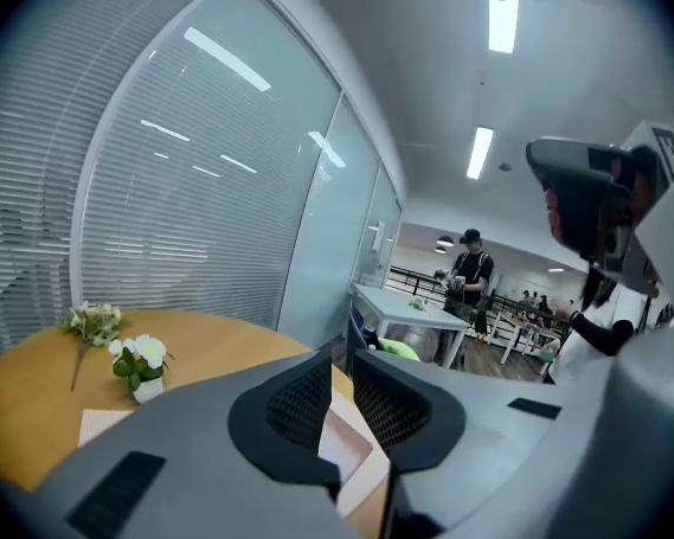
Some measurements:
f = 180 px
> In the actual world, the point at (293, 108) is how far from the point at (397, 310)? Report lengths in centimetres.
164.1 centimetres.
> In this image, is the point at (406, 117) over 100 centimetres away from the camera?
Yes.
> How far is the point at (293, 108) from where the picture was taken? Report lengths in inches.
32.5 inches.
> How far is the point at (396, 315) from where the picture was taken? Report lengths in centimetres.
131.8 centimetres.
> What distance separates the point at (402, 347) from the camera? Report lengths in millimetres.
1004 millimetres.
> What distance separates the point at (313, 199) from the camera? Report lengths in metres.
1.235 metres.
